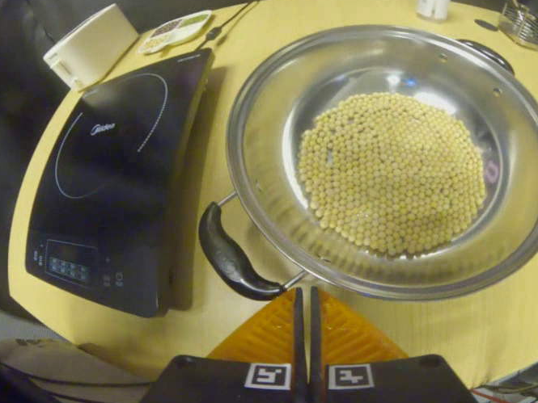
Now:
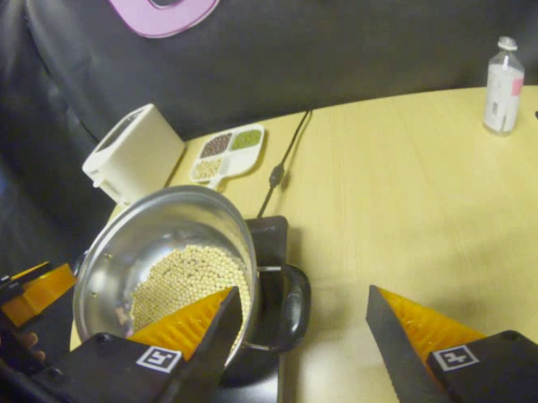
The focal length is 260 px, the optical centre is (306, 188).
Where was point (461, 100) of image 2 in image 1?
[401, 0]
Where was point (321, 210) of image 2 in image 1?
[248, 60]
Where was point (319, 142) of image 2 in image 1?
[259, 17]
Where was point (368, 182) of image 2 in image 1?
[294, 40]
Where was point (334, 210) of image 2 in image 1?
[259, 58]
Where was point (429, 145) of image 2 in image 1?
[359, 21]
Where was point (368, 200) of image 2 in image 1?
hidden
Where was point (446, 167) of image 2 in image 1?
hidden
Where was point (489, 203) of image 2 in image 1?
hidden
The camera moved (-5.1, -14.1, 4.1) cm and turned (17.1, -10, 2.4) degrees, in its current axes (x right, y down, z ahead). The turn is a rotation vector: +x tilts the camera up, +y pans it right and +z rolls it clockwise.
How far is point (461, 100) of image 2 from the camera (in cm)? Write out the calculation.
In image 1: (401, 0)
Lens distortion: too large to triangulate
Depth by eye ≈ 43.8 cm
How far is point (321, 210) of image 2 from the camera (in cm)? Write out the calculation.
In image 1: (248, 60)
Lens distortion: too large to triangulate
Depth by eye ≈ 36.3 cm
